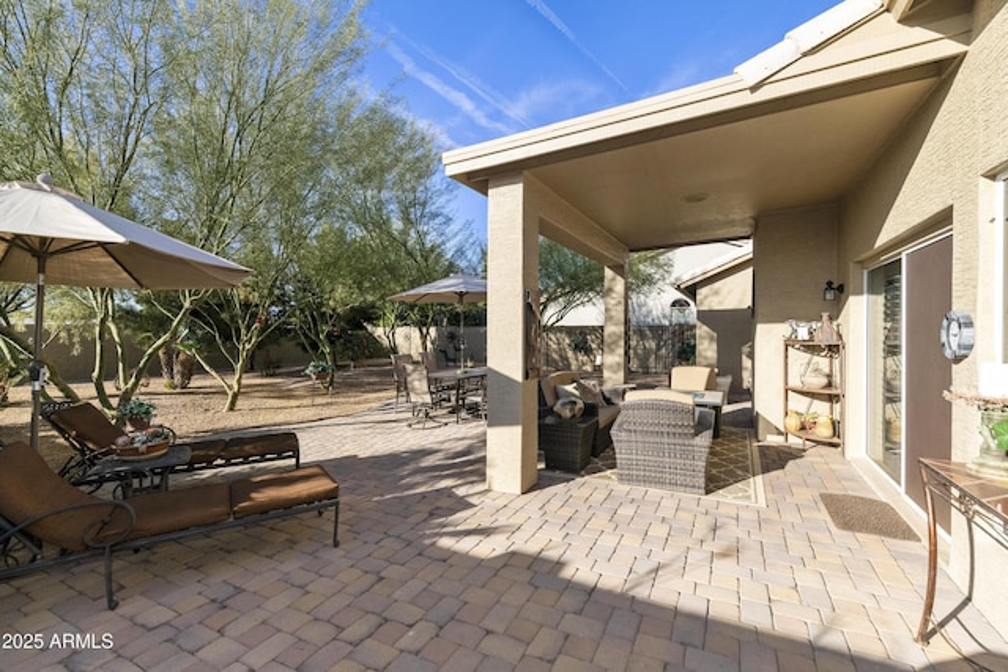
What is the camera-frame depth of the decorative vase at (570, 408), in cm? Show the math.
Edges: (552, 408), (584, 408)
Physical size parallel to the image plane: about 40.2 cm
Size in the image = 584 - 552 = 32 px
Focal length: about 440 px
Depth = focal length * physical size / size in the image = 440 * 40.2 / 32 = 552.8 cm
